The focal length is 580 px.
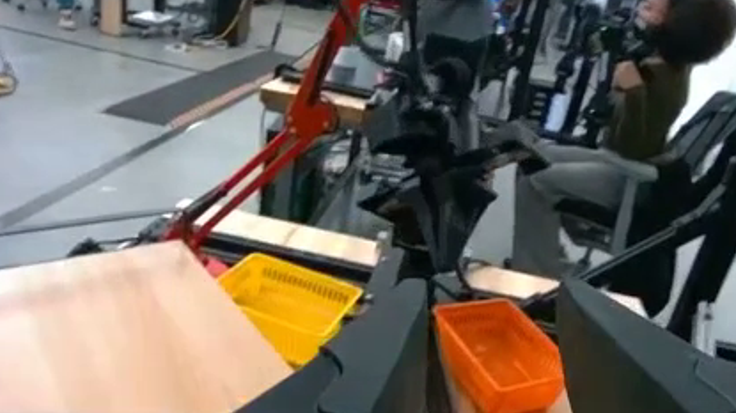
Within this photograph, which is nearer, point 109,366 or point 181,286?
point 109,366

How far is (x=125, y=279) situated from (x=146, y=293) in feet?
0.092

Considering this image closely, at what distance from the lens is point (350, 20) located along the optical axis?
61.6 centimetres

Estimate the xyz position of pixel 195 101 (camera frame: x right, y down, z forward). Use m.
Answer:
(-1.184, -0.736, 4.239)

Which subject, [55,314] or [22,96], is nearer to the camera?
[55,314]

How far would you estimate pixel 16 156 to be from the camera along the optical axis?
305.5 centimetres

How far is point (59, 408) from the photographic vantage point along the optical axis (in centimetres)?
37.1

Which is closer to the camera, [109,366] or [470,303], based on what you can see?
[109,366]

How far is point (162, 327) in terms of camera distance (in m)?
0.455

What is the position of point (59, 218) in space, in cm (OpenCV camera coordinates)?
(-125.3, 5.1, 255.2)

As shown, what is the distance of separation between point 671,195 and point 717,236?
95.9 cm

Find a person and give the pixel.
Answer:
(657, 62)

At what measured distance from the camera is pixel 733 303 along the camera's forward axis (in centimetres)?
250.4

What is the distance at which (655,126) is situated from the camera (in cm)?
169.4

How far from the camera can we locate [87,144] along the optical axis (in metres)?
3.310

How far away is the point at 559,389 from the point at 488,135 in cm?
31.5

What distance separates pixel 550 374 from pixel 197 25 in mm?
5573

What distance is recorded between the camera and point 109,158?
3178 mm
